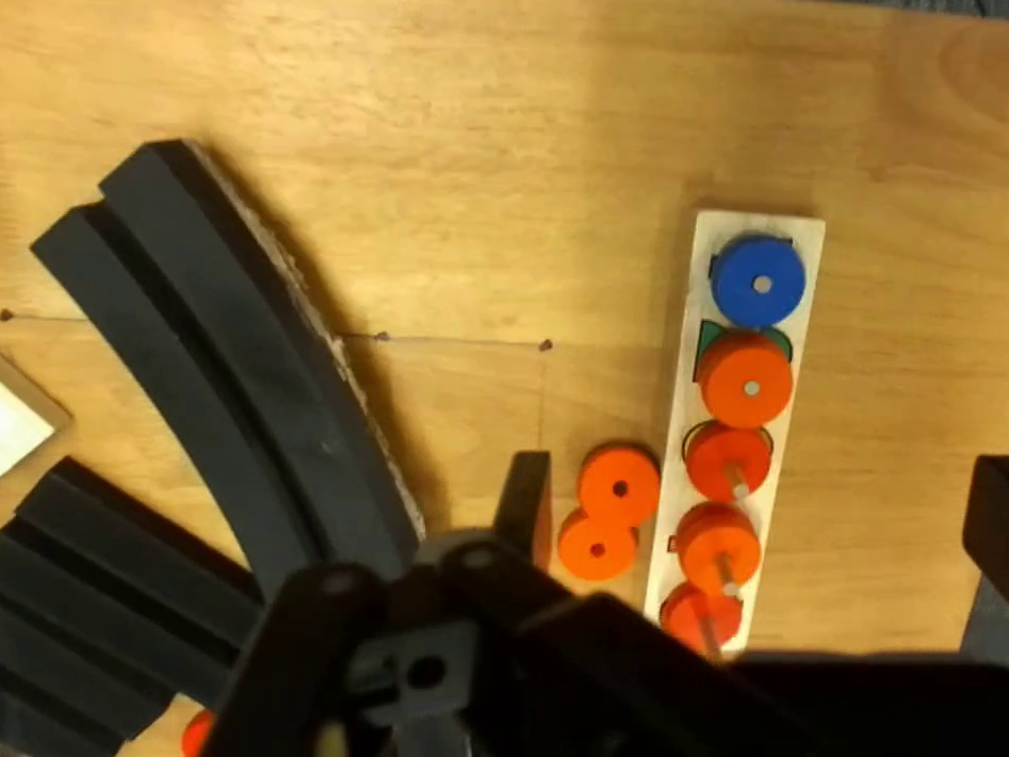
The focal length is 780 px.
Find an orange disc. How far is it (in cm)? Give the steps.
Pixel: (743, 371)
Endpoints: (745, 332), (745, 428)
Apparent size = 428 - 332 = 96 px
Real size ≈ 3.9 cm
Distance from the camera = focal length · real size / apparent size = 780 · 3.9 / 96 = 31.7 cm
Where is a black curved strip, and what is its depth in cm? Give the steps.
Pixel: (169, 200)
Endpoints: (237, 381), (319, 330)
Apparent size = √((319 - 237)² + (381 - 330)²) = 97 px
Real size ≈ 3.4 cm
Distance from the camera = focal length · real size / apparent size = 780 · 3.4 / 97 = 27.3 cm
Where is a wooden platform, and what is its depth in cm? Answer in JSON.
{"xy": [482, 142], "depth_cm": 30.4}
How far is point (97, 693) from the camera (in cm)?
36.3
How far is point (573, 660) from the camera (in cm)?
8.7
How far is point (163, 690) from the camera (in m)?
0.37
